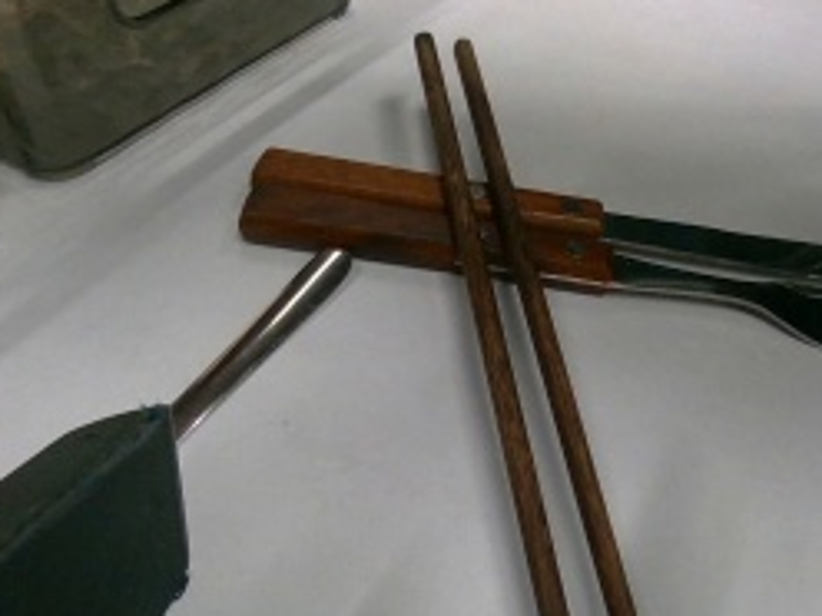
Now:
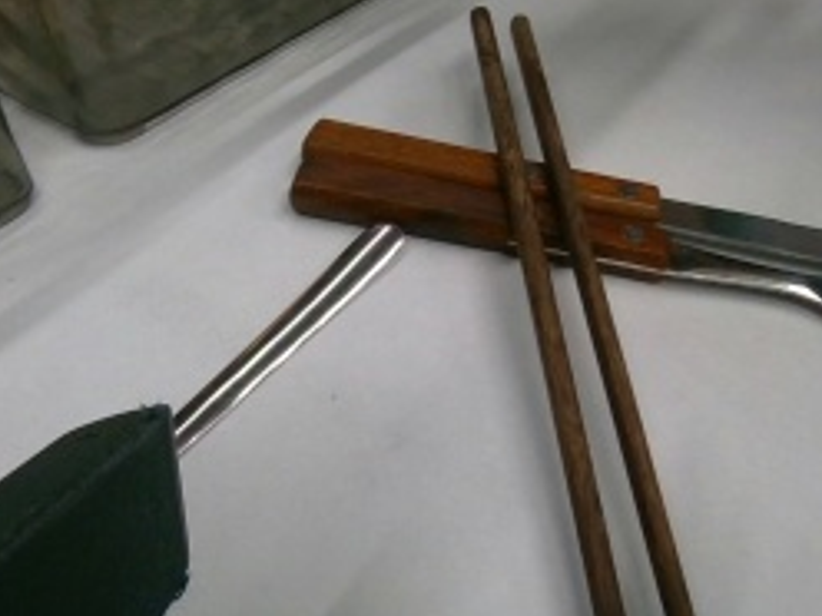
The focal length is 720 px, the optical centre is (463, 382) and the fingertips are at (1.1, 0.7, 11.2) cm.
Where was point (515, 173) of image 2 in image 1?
[459, 195]
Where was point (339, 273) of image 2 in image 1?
[291, 299]
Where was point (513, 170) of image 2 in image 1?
[456, 191]
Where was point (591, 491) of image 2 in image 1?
[535, 503]
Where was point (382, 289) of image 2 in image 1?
[332, 313]
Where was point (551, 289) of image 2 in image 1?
[495, 306]
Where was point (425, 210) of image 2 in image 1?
[373, 233]
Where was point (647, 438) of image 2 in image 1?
[591, 448]
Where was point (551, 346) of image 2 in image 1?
[495, 362]
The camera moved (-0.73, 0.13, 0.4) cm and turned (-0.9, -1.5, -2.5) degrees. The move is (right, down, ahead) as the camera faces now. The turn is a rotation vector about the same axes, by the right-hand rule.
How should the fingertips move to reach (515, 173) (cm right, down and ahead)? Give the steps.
Same point in image 1: (459, 195)
Lens distortion: small
Without the rotation = (459, 195) rotated by (0.9, 1.5, 2.5) degrees = (486, 183)
Parallax in x = 486 - 515 = -29 px
Pixels from centre = 486 - 463 = 23 px
Depth = (focal length * move right - pixels from centre * move ahead) / parallax = (720 * (-0.73) - 23 * 0.4) / (-29) = (-525.6 - 9.2) / (-29) = -534.8 / (-29) = 18.4 cm
Right of the camera = (x - centre x) * depth / focal length = (515 - 463) * 18.4 / 720 = 1.3 cm
Down from the camera = (y - centre y) * depth / focal length = (173 - 382) * 18.4 / 720 = -5.3 cm
From the fingertips = (right, down, depth) - fingertips = (1.3, -5.3, 18.4) - (1.1, 0.7, 11.2) = (0.2, -6.0, 7.2) cm
Between the fingers? no
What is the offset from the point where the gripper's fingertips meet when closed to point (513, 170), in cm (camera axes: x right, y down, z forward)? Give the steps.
Same point in image 1: (456, 191)
Lens distortion: small
Without the rotation = (456, 191) rotated by (0.9, 1.5, 2.5) degrees = (483, 179)
Parallax in x = 483 - 513 = -30 px
Pixels from centre = 483 - 463 = 20 px
Depth = (focal length * move right - pixels from centre * move ahead) / parallax = (720 * (-0.73) - 20 * 0.4) / (-30) = (-525.6 - 8) / (-30) = -533.6 / (-30) = 17.8 cm
Right of the camera = (x - centre x) * depth / focal length = (513 - 463) * 17.8 / 720 = 1.2 cm
Down from the camera = (y - centre y) * depth / focal length = (170 - 382) * 17.8 / 720 = -5.2 cm
From the fingertips = (right, down, depth) - fingertips = (1.2, -5.2, 17.8) - (1.1, 0.7, 11.2) = (0.1, -5.9, 6.6) cm
Between the fingers? no
